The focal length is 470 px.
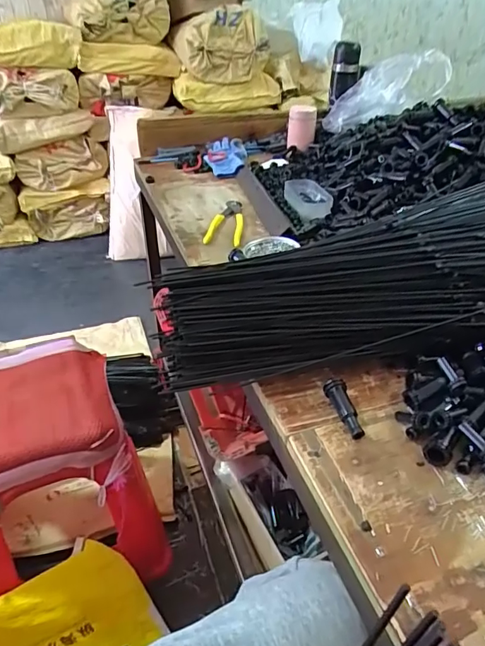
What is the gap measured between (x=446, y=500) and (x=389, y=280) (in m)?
0.24

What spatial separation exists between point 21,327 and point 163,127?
3.599 ft

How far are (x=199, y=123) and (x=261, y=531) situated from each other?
91.7cm

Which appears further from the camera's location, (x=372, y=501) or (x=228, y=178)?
(x=228, y=178)

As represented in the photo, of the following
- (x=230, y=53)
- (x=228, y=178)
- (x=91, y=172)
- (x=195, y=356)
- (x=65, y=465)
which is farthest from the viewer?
(x=91, y=172)

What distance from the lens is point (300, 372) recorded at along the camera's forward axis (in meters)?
0.53

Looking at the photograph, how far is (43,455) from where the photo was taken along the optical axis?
0.78 metres

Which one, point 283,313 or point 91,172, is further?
point 91,172

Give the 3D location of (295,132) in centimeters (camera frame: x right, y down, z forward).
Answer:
(12.3, -44.1, 109.7)

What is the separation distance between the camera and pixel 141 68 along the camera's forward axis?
197.3 centimetres

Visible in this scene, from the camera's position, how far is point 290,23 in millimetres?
2089

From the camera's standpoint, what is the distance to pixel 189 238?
0.80 m

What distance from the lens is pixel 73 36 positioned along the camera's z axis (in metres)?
1.88

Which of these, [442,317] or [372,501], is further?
[442,317]

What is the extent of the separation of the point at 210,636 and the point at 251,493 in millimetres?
631

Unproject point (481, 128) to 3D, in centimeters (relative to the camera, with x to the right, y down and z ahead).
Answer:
(41.4, -33.7, 82.2)

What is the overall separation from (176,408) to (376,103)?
37.40 inches

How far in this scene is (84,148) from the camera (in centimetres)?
204.9

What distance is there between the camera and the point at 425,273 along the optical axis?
536 millimetres

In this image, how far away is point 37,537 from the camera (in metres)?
1.10

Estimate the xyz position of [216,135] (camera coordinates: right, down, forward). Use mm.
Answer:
(-61, -447, 1131)

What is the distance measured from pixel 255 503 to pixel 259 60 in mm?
1723

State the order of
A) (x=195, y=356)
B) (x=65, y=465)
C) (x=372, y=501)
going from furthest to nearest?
(x=65, y=465)
(x=195, y=356)
(x=372, y=501)
